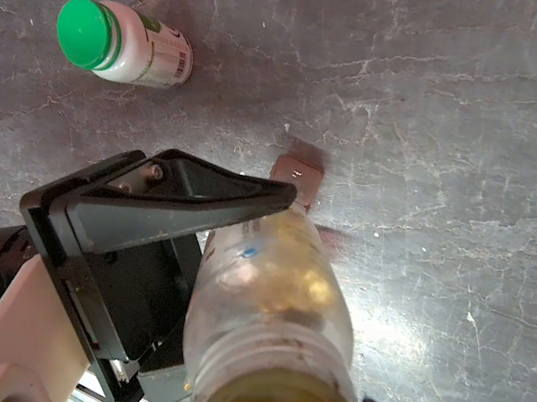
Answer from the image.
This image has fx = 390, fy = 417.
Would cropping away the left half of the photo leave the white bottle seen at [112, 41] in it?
no
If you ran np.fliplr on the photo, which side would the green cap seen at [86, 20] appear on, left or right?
right
